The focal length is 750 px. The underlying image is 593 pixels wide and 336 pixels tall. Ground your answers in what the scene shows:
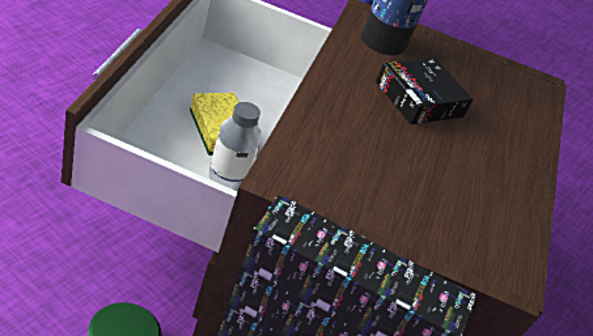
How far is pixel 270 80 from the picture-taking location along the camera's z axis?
1082 millimetres

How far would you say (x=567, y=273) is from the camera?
118.0cm

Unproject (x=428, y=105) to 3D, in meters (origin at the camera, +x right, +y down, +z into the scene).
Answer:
(0.144, -0.068, 0.860)

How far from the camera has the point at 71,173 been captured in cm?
81.9

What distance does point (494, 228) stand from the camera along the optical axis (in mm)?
781

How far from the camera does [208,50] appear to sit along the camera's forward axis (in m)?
1.096

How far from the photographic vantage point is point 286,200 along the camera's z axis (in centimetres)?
67.9

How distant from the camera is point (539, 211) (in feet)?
2.692

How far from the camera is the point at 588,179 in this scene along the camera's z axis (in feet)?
4.508

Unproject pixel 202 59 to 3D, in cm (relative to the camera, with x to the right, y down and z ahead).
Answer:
(-13.4, -15.4, 107.6)

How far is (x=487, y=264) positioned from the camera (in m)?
0.739
